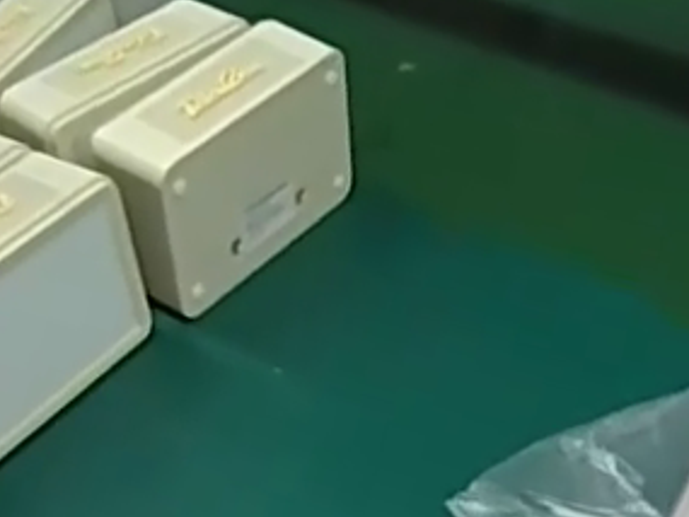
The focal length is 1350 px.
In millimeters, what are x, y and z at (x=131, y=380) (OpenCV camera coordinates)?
(-108, 62, 682)

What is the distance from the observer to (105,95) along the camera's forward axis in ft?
2.255

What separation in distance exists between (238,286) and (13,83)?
0.517ft

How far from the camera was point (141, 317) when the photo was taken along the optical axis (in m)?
0.693

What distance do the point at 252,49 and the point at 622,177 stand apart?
0.878 ft

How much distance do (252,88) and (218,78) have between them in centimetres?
1.8

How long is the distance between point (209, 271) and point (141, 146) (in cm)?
8.0

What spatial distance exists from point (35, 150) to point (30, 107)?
28mm

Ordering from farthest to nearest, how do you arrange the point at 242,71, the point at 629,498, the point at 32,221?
1. the point at 242,71
2. the point at 32,221
3. the point at 629,498

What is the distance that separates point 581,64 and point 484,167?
263 millimetres

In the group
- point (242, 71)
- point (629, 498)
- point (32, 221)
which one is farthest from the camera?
point (242, 71)

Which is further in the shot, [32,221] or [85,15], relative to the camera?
[85,15]

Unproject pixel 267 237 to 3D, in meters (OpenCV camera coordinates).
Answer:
(-0.042, -0.011, 0.727)

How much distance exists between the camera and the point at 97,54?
2.341ft

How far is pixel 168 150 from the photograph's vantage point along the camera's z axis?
654 mm

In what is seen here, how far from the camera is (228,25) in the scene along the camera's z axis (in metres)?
0.730

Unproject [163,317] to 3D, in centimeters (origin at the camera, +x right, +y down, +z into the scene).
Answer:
(-9.4, 3.1, 69.7)

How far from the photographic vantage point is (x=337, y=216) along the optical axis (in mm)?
774

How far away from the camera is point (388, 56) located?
0.921 meters

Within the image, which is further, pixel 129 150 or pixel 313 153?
pixel 313 153

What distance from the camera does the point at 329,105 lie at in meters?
0.726

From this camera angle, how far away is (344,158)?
75.6cm

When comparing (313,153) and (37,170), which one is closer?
(37,170)
